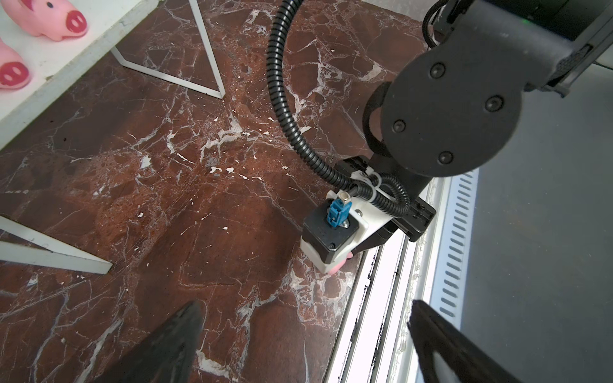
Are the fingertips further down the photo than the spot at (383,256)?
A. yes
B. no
A.
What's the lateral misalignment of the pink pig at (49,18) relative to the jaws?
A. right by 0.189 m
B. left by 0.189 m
B.
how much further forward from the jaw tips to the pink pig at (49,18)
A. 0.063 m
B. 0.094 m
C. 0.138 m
C.
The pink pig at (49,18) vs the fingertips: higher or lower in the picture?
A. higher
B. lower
A.
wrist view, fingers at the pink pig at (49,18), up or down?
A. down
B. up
B.
